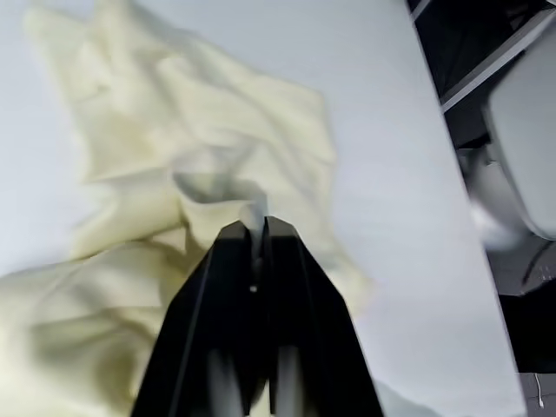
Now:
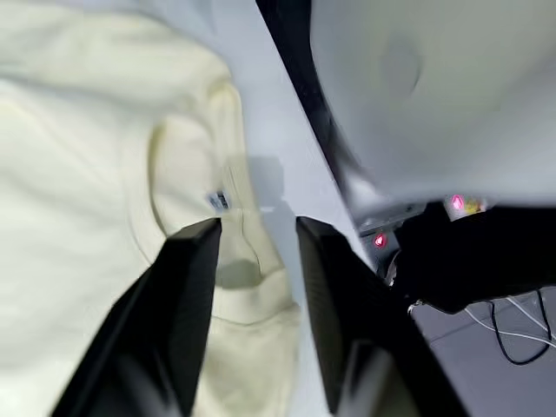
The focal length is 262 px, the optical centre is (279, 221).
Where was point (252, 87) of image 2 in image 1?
[415, 104]
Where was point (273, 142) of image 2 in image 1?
[428, 153]
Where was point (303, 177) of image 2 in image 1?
[449, 190]
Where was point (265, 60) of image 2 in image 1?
[426, 89]
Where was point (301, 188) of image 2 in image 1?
[447, 198]
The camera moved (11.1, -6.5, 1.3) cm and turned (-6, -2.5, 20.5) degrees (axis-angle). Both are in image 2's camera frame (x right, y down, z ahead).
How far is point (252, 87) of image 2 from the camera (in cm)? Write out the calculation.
In image 1: (415, 104)
Lens distortion: small
Without the rotation = (415, 104) rotated by (6, 2.5, -20.5) degrees = (380, 20)
Disparity in x = 380 - 252 = 128 px
Pixels from centre = 380 - 279 = 101 px
Depth = (focal length * move right - pixels from centre * move ahead) / disparity = (262 * 11.1 - 101 * 1.3) / 128 = (2908.2 - 131.3) / 128 = 2776.9 / 128 = 21.7 cm
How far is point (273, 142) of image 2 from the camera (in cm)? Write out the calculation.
In image 1: (428, 153)
Lens distortion: small
Without the rotation = (428, 153) rotated by (6, 2.5, -20.5) degrees = (409, 67)
Disparity in x = 409 - 273 = 136 px
Pixels from centre = 409 - 279 = 130 px
Depth = (focal length * move right - pixels from centre * move ahead) / disparity = (262 * 11.1 - 130 * 1.3) / 136 = (2908.2 - 169) / 136 = 2739.2 / 136 = 20.1 cm
